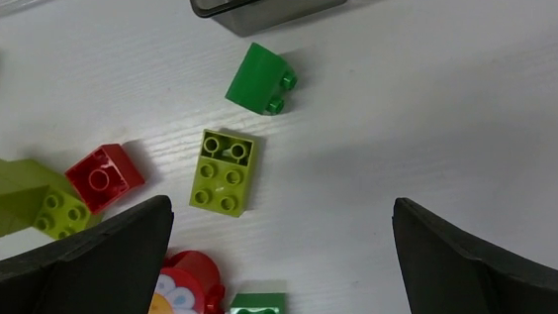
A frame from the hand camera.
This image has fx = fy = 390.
Prompt: With 12 o'clock as straight ahead, which is closer to the direction of the red square for a viewer in front of the camera looking back at it: 3 o'clock or 9 o'clock?
Response: 3 o'clock

Prompt: To bring the red square into the middle of the view after focusing on the long dark green lego at (261, 82), should I tell the operator to pan right or left?
Response: left

Prompt: Cropping away the lower part of the picture bit by bit, which of the long dark green lego at (261, 82) or the green brick at (257, 313) is the last to remain?
Response: the long dark green lego

